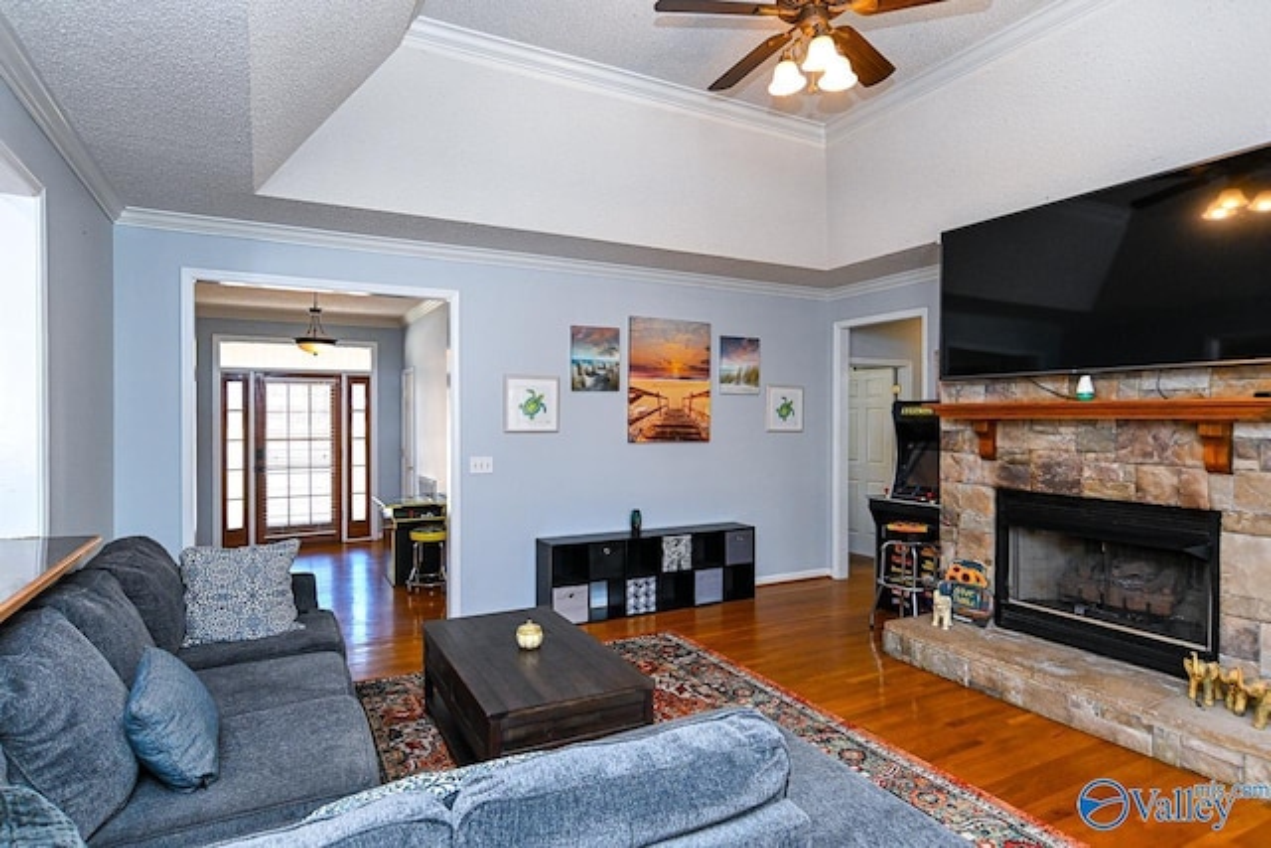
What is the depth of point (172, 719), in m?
1.797
